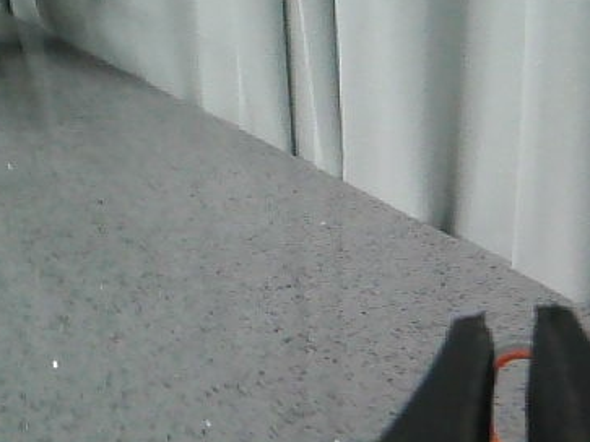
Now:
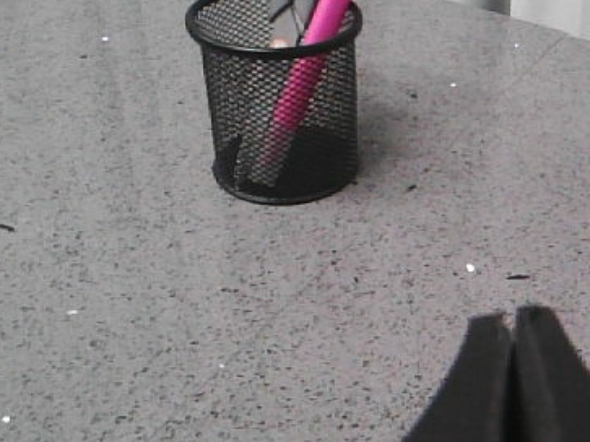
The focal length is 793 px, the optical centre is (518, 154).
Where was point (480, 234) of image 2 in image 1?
out of view
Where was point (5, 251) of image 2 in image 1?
out of view
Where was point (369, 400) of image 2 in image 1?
out of view
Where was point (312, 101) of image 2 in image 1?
out of view
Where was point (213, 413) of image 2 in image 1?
out of view
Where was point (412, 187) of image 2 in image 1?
out of view
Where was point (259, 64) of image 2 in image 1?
out of view
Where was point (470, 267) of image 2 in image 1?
out of view
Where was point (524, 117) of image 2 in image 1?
out of view
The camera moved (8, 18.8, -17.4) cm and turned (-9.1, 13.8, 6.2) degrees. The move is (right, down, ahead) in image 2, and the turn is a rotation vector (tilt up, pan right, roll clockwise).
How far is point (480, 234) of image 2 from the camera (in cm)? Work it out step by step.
Match in image 1: out of view, so can't triangulate
Depth by eye ≈ 43.7 cm
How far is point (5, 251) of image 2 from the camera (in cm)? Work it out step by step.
Match in image 1: out of view, so can't triangulate
Depth by eye ≈ 38.5 cm
